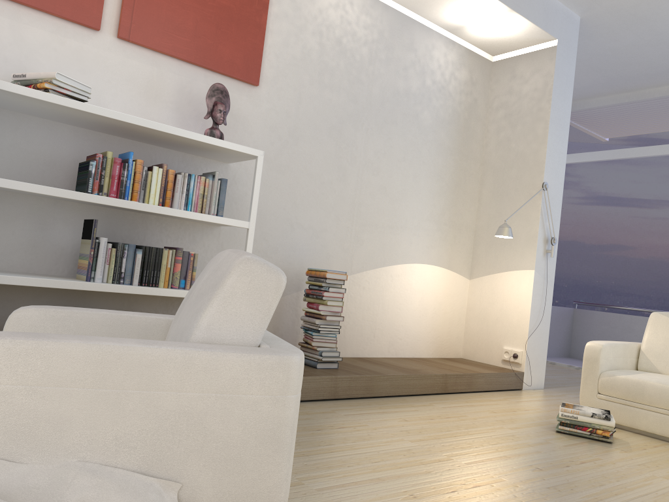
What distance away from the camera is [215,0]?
12.8 ft

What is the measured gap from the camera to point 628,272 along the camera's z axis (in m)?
11.0

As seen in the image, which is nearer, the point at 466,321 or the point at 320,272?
the point at 320,272

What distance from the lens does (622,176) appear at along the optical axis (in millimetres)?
11165

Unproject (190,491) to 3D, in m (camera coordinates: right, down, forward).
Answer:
(-0.37, 0.62, 1.49)

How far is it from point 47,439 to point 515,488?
1.91 metres

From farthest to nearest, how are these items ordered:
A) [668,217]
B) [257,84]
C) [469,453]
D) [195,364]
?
1. [668,217]
2. [257,84]
3. [469,453]
4. [195,364]

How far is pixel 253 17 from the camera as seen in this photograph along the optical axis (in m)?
4.10

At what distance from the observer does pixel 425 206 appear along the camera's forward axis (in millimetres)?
5357

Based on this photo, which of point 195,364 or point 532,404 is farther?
point 532,404

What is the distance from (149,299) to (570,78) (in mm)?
4335

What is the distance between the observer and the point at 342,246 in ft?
15.6

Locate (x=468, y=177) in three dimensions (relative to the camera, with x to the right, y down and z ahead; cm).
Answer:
(132, -73, 573)

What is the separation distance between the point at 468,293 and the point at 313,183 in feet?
7.14

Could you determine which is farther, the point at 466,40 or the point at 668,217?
the point at 668,217

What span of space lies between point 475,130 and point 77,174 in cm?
382

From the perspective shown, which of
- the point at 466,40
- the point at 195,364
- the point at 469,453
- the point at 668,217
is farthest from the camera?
the point at 668,217

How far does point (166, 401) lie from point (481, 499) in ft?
4.72

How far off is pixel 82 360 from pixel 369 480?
139 cm

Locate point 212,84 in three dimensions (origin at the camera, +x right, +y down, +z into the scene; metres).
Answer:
(-0.84, -1.14, 3.96)

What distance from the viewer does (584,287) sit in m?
11.2

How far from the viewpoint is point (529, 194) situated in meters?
5.39

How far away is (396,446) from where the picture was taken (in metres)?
2.92
